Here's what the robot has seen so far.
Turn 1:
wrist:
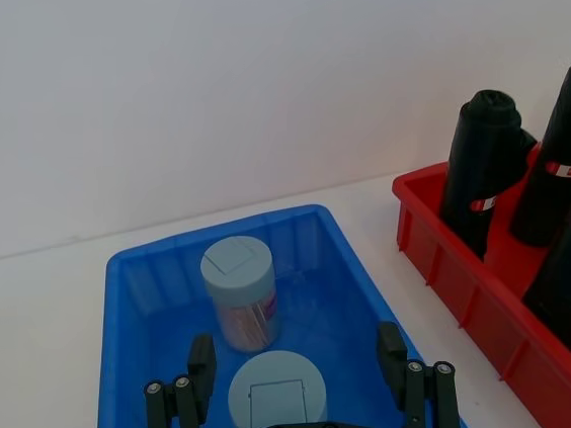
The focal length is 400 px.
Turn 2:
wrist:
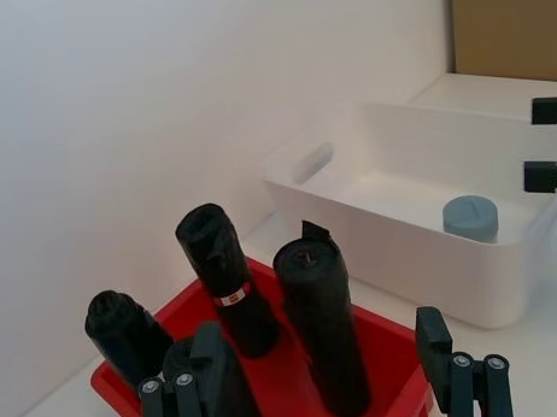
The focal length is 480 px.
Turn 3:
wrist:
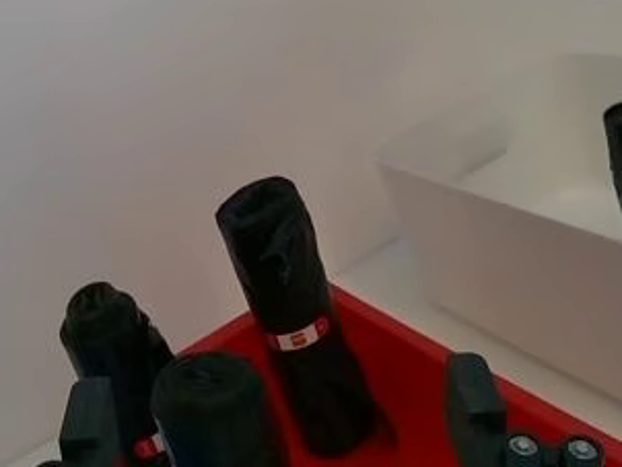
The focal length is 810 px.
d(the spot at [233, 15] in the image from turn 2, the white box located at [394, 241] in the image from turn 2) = 31.7 centimeters
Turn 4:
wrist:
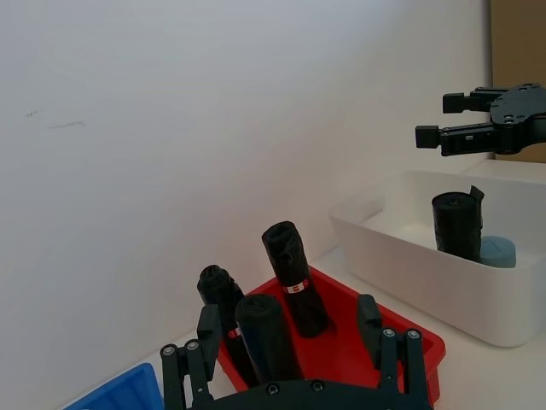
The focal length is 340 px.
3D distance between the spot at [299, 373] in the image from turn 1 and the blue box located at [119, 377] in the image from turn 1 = 10.8 centimeters
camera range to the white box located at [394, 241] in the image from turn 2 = 42.1 centimeters
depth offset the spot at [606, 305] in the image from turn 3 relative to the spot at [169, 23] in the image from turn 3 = -9.5 centimeters
